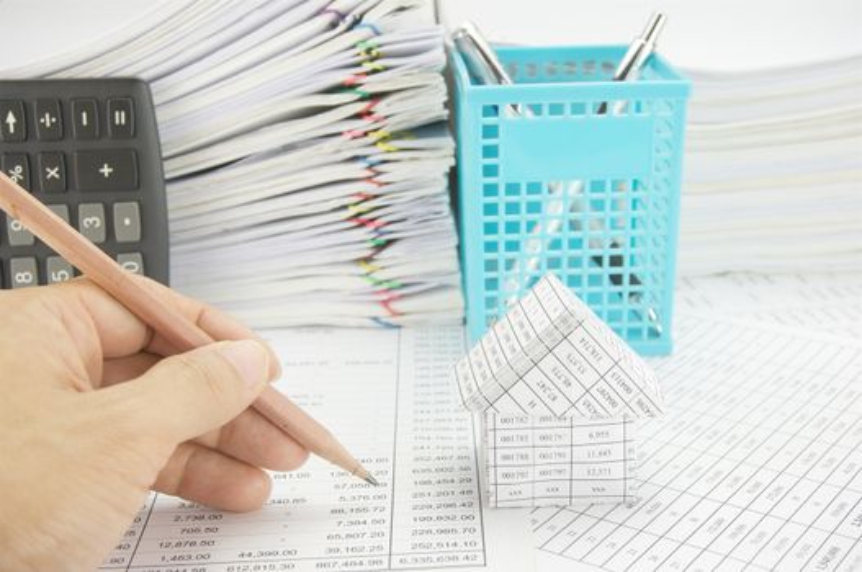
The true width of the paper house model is 6.4 centimeters.
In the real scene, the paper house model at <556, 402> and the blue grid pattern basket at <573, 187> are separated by 13.4 centimeters, point to point.
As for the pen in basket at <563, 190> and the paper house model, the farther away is the pen in basket.
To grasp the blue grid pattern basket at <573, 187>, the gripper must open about 7.8 centimeters.
